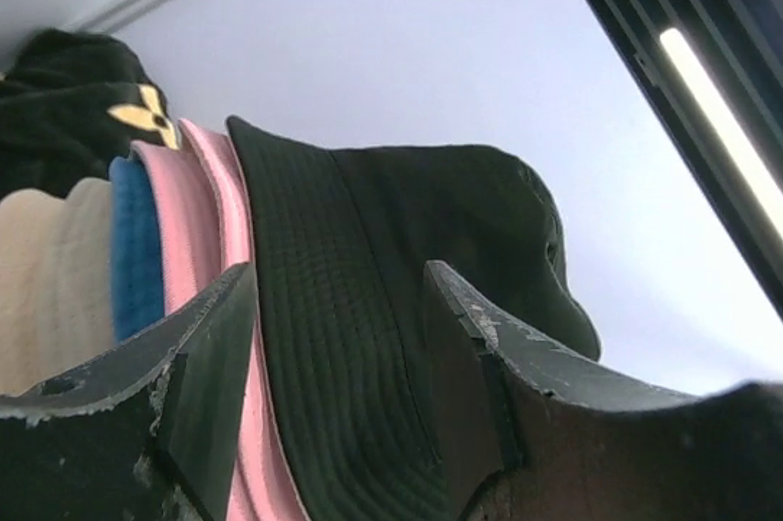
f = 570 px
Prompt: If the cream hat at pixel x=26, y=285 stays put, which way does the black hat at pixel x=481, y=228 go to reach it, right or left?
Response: left

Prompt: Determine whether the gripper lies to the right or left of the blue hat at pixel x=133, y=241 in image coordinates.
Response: right

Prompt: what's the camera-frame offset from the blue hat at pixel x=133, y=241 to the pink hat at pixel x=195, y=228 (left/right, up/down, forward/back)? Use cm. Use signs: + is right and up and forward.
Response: [2.6, 0.5, -0.7]

